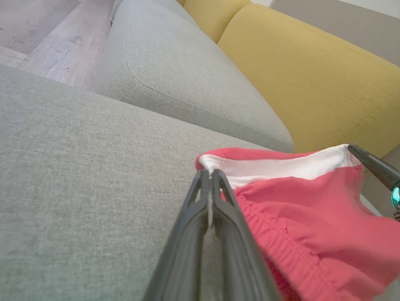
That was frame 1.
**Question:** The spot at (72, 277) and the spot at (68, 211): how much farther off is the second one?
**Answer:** Approximately 2.1 cm.

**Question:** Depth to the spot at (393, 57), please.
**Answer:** Approximately 77.0 cm.

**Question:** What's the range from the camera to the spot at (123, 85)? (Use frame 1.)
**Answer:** Approximately 39.6 cm.

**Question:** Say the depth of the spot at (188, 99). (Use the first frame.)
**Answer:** Approximately 43.1 cm.

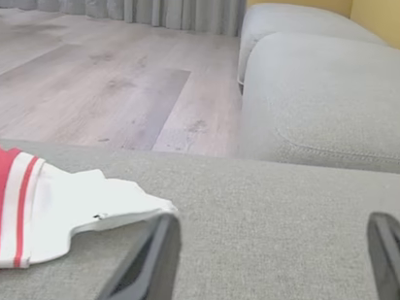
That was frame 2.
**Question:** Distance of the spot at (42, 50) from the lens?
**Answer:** Approximately 257.4 cm.

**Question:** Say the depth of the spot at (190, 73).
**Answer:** Approximately 246.2 cm.

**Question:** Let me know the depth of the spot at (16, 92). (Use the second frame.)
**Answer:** Approximately 188.7 cm.

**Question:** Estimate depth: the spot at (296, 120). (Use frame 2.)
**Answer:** Approximately 73.7 cm.

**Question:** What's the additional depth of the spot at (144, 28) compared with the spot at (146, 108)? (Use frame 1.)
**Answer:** Approximately 21.3 cm.

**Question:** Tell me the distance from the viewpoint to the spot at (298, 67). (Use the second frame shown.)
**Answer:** Approximately 103.8 cm.

